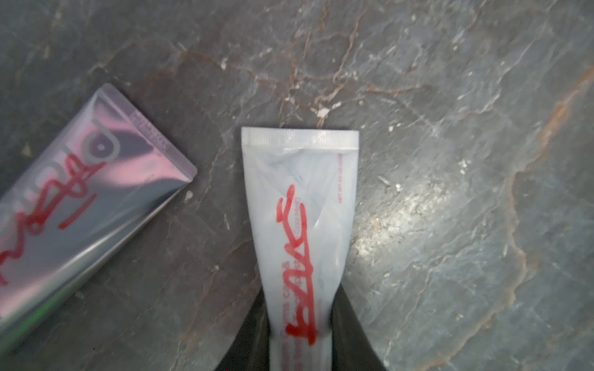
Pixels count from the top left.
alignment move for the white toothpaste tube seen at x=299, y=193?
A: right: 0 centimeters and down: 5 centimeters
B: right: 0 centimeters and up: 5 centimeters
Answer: B
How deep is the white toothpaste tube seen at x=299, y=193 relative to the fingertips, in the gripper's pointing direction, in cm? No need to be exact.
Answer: 1 centimeter
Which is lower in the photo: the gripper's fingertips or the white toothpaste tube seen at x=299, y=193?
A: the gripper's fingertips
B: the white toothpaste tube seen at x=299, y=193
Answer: A
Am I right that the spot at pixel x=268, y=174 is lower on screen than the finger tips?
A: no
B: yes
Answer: A
